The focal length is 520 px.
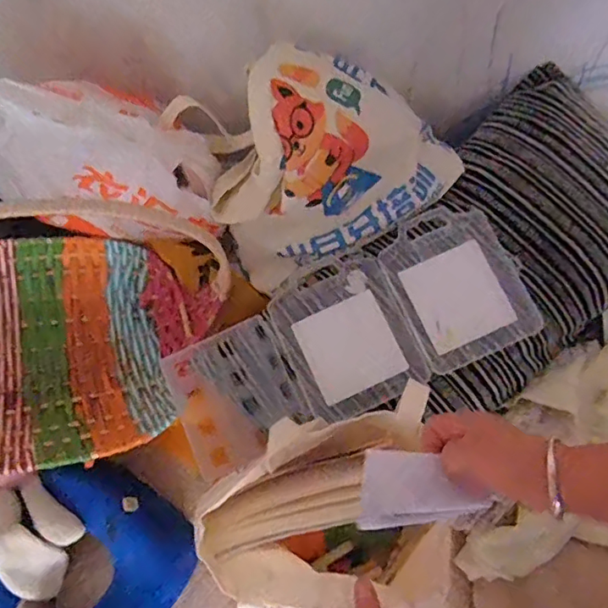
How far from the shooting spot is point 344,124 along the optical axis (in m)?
0.591

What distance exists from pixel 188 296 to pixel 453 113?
49.4 cm

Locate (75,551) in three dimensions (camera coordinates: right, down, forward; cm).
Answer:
(-30.9, 33.5, 70.4)

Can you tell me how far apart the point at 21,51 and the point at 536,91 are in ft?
2.339

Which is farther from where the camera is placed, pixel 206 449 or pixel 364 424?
pixel 206 449

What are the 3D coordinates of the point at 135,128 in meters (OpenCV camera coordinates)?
(-0.191, -0.199, 0.591)

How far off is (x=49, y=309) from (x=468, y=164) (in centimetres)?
62.9

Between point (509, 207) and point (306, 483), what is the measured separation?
0.437 meters

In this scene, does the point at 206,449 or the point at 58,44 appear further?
the point at 58,44

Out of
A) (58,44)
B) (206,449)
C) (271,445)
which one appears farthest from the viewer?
(58,44)

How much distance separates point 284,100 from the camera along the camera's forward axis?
0.551 m

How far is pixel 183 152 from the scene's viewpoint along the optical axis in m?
0.660

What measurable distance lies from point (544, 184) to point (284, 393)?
43.4 cm

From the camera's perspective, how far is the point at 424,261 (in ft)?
2.245

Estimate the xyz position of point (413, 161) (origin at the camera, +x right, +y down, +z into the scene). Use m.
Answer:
(0.141, -0.184, 0.670)

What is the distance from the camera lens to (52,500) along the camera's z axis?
0.661 meters

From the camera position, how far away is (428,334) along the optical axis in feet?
2.170

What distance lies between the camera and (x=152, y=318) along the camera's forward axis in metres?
0.783

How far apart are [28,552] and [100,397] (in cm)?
20.1

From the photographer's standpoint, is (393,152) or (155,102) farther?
(155,102)

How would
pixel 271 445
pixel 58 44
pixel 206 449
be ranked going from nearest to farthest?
pixel 271 445, pixel 206 449, pixel 58 44

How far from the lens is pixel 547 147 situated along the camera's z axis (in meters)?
0.691

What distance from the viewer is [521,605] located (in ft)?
2.365
